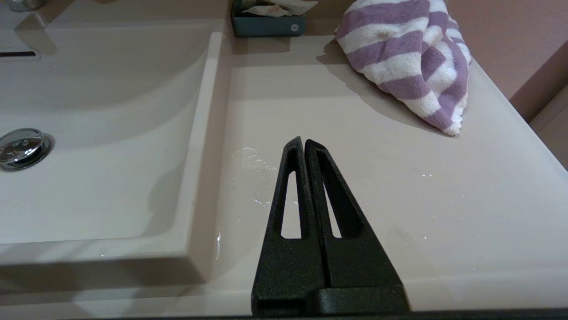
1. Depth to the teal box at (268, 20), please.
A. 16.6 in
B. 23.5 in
A
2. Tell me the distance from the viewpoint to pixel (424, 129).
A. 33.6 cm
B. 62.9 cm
A
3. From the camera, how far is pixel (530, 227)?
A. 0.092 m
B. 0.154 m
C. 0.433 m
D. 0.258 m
D
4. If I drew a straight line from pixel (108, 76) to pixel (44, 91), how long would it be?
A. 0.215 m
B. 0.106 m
B
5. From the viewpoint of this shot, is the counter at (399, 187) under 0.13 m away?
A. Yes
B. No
B
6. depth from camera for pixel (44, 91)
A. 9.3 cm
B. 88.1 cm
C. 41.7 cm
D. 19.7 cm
C
